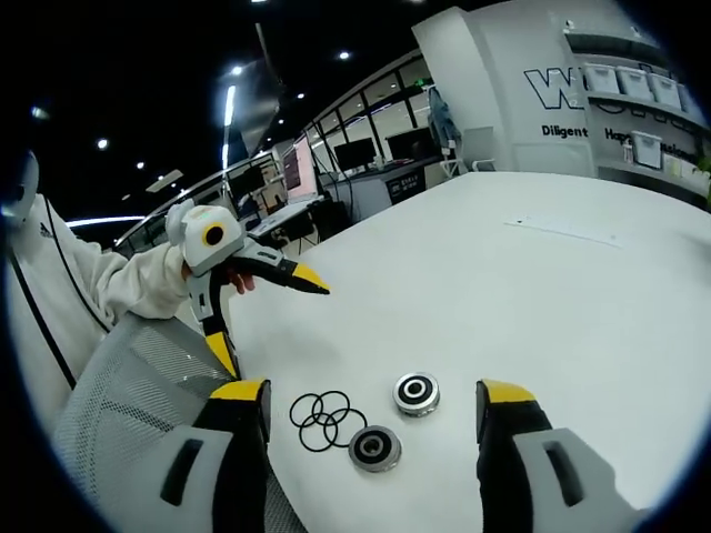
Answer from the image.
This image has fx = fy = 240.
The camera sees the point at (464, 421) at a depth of 15.9 cm.
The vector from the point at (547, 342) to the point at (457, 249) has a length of 25.7 cm.
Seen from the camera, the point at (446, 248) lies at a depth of 43.3 cm.
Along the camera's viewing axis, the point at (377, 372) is 24.1 cm out.
